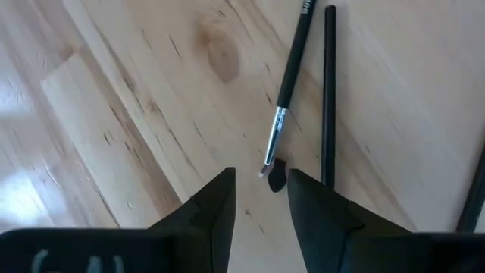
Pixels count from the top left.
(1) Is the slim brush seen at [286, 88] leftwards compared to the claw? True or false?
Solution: false
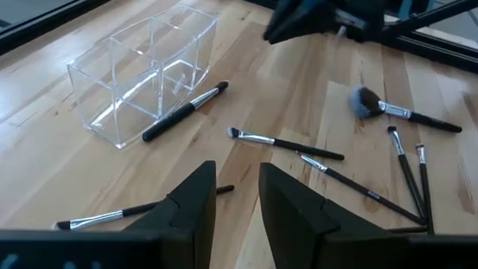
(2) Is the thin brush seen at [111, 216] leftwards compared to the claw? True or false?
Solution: true
